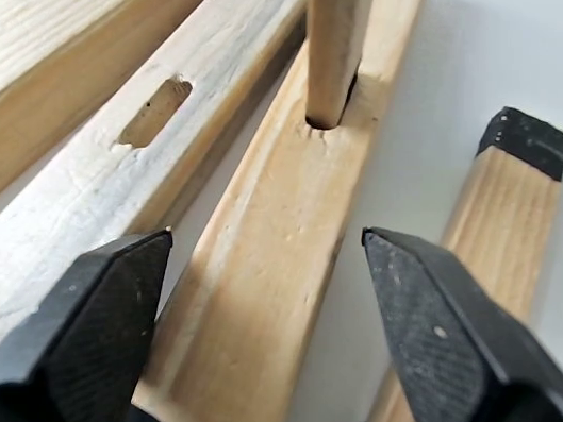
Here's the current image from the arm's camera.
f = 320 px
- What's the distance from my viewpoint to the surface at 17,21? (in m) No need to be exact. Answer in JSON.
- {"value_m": 0.12}
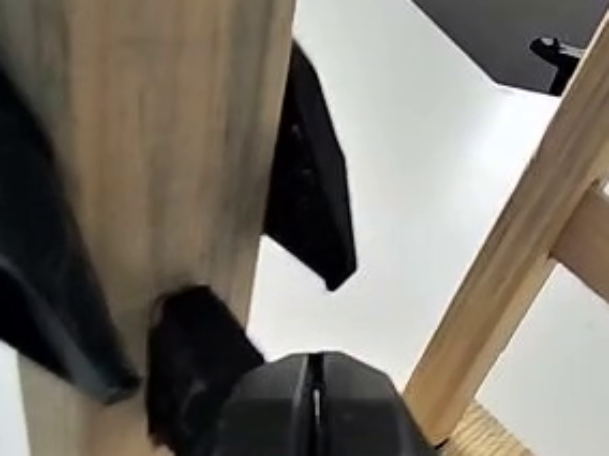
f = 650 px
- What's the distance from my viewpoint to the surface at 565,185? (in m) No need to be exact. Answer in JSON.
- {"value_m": 0.20}
